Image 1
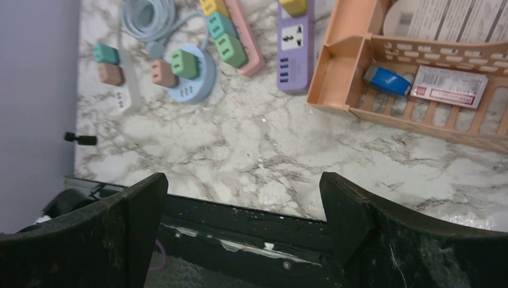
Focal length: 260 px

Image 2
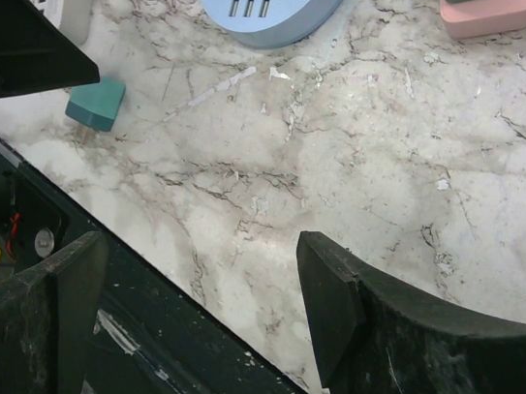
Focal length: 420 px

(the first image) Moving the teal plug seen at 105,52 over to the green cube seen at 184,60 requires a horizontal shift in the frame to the right.
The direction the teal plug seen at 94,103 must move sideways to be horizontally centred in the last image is right.
